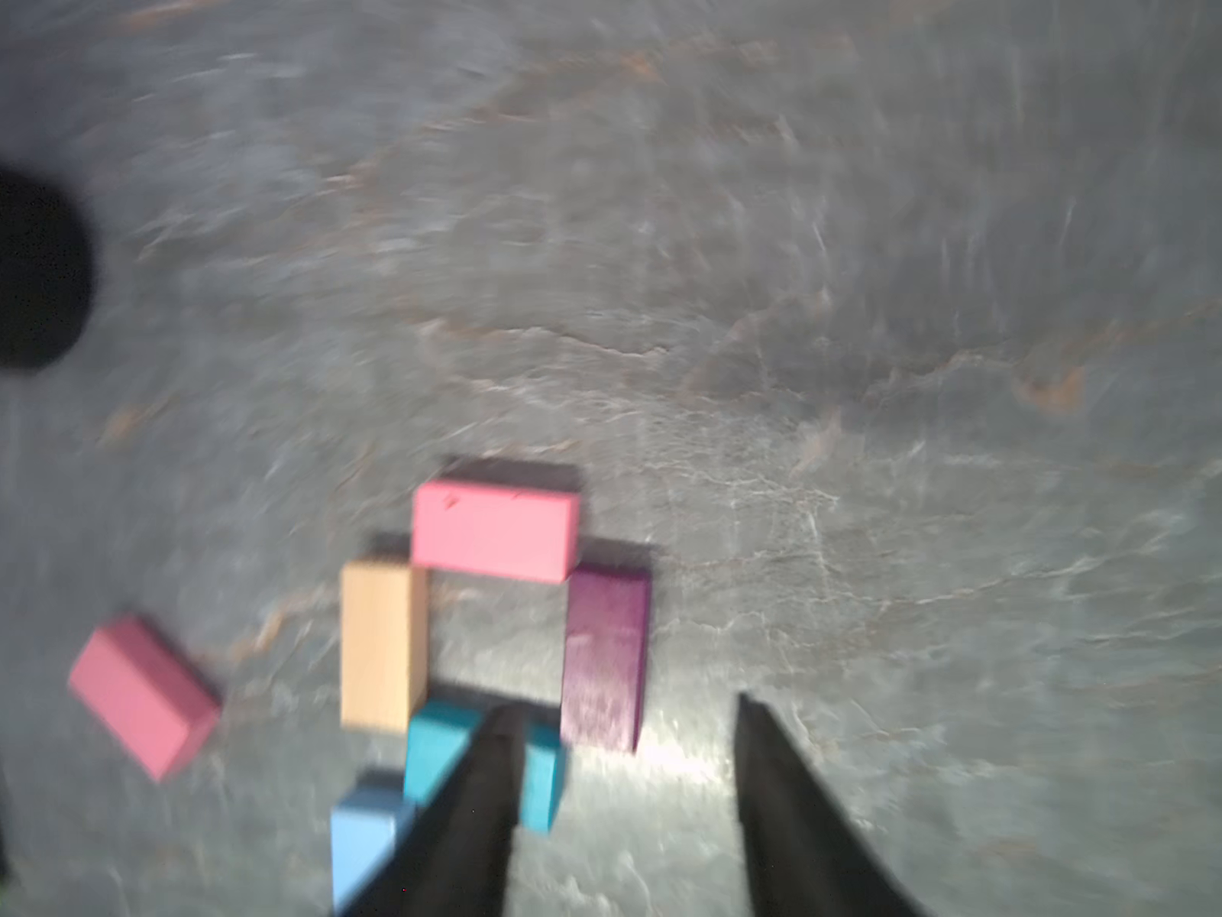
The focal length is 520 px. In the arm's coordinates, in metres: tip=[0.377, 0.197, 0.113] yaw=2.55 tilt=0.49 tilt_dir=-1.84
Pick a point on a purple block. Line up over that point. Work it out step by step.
Purple block: pixel (607, 628)
Where the gripper would land: (668, 594)
Offset right in the picture ≈ -0.020 m
Offset up in the picture ≈ -0.009 m
Picture right, in the arm's axes = (cos(yaw), sin(yaw)) = (cos(2.55), sin(2.55)) = (-0.830, 0.558)
Picture up, in the arm's axes = (-sin(yaw), cos(yaw)) = (-0.558, -0.830)
Move = offset right × picture right + offset up × picture up = -0.020 × (-0.830, 0.558) + (-0.009) × (-0.558, -0.830) = (0.022, -0.004) m
Target = tip + move = (0.377, 0.197) + (0.022, -0.004) = (0.399, 0.193) m
Distance to move = √(0.022² + (-0.004)²) = 0.022 m
Lined up to begin with (within 0.02 m)? 0.022 ≥ 0.02, so no
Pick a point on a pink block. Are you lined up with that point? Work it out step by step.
Pink block: pixel (139, 689)
Where the gripper would land: (668, 594)
Offset right in the picture ≈ -0.222 m
Offset up in the picture ≈ -0.046 m
Picture right, in the arm's axes = (cos(yaw), sin(yaw)) = (cos(2.55), sin(2.55)) = (-0.830, 0.558)
Picture up, in the arm's axes = (-sin(yaw), cos(yaw)) = (-0.558, -0.830)
Move = offset right × picture right + offset up × picture up = -0.222 × (-0.830, 0.558) + (-0.046) × (-0.558, -0.830) = (0.210, -0.086) m
Target = tip + move = (0.377, 0.197) + (0.210, -0.086) = (0.587, 0.111) m
Distance to move = √(0.210² + (-0.086)²) = 0.227 m
Lined up (within 0.02 m)? 0.227 ≥ 0.02, so no
